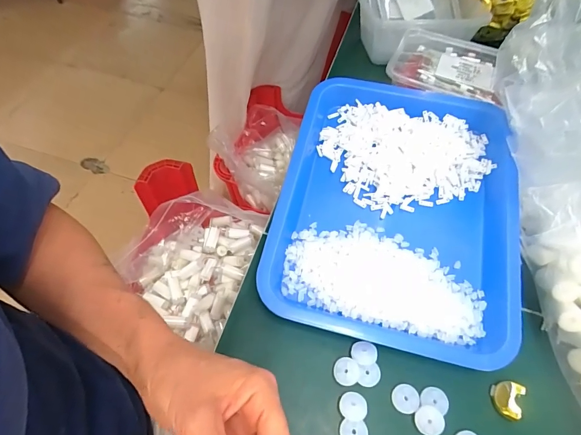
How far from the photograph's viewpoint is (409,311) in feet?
1.01

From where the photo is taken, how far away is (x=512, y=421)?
27.9 centimetres

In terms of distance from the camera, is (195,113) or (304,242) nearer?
(304,242)

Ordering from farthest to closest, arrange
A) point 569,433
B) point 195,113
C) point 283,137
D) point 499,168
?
point 195,113, point 283,137, point 499,168, point 569,433

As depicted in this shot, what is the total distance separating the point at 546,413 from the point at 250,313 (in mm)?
251

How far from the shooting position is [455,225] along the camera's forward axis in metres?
0.36

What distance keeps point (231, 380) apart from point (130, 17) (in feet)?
7.79

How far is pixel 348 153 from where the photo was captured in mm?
386

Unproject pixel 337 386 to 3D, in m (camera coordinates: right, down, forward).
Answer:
(0.038, 0.137, 0.285)

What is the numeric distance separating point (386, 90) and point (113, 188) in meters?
1.20

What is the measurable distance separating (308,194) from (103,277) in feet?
0.67

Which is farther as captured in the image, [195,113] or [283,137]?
[195,113]

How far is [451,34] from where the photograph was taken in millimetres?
483

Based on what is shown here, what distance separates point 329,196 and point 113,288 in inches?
8.65

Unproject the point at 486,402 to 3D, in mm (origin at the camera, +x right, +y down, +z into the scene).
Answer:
(159, 150, 287)

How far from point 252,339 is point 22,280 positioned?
0.612 feet

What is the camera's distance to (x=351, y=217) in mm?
359

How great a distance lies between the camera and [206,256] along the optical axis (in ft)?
2.23

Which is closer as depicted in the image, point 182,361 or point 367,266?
point 182,361

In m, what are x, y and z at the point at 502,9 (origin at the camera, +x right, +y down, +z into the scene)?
(0.314, -0.308, 0.522)

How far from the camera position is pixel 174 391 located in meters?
0.21

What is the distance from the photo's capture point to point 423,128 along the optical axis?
38.8cm

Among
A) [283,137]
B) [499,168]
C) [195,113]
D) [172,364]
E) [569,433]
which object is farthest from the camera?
[195,113]
